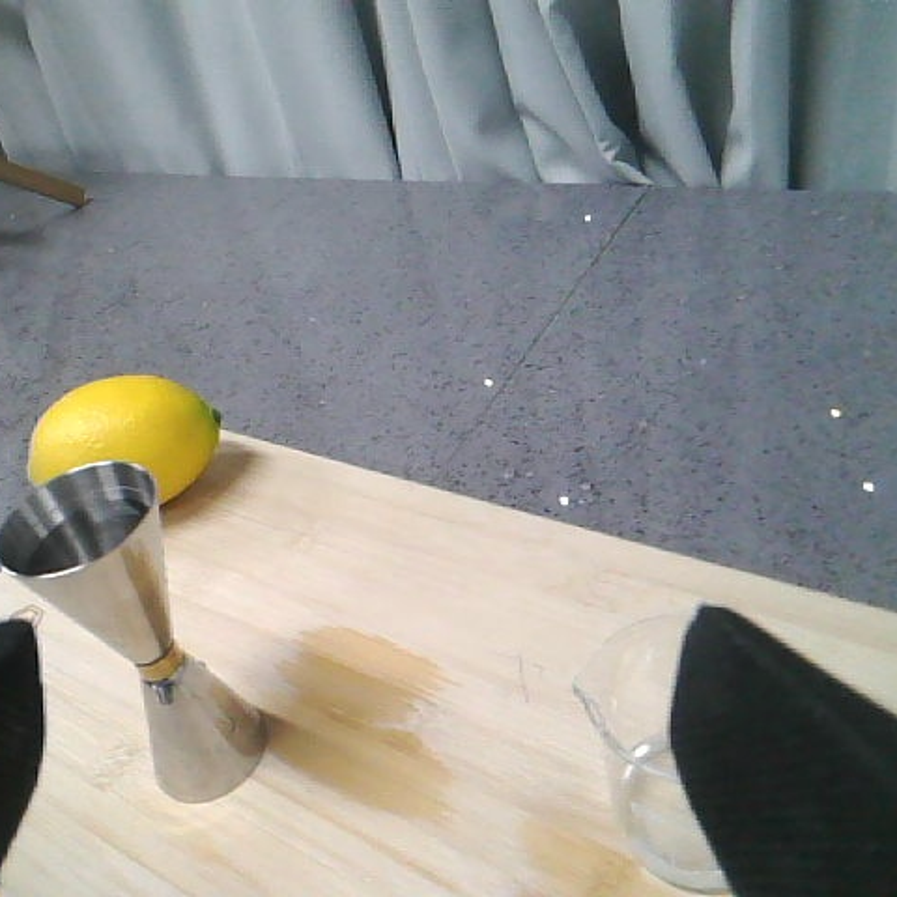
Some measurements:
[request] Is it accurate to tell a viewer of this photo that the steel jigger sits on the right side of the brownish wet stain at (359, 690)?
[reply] no
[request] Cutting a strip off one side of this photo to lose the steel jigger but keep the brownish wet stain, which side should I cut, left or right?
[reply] left
